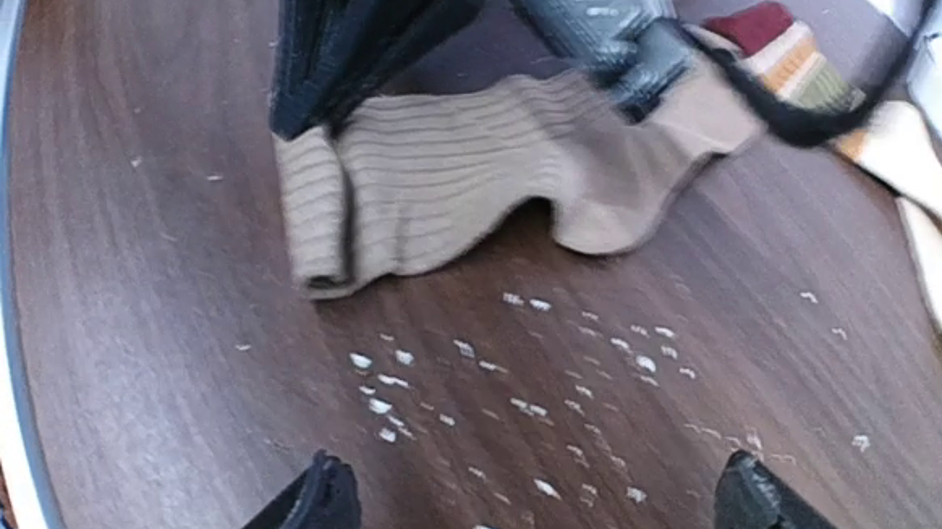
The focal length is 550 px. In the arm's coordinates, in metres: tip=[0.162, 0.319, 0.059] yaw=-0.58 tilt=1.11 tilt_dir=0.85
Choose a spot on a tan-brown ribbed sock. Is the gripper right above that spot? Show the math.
Tan-brown ribbed sock: pixel (426, 172)
Going straight down, the gripper lands at: (481, 513)
Error right in the image ≈ -0.025 m
Error up in the image ≈ 0.113 m
Image right, in the arm's axes = (cos(yaw), sin(yaw)) = (cos(-0.58), sin(-0.58)) = (0.836, -0.548)
Image up, in the arm's axes = (-sin(yaw), cos(yaw)) = (0.548, 0.836)
Move = error right * image right + error up * image up = -0.025 * (0.836, -0.548) + 0.113 * (0.548, 0.836) = (0.041, 0.108) m
Target = tip + move = (0.162, 0.319) + (0.041, 0.108) = (0.203, 0.427) m
Length of the move = sqrt(0.041^2 + 0.108^2) = 0.116 m
Lined up (within 0.02 m)? 0.116 >= 0.02, so no
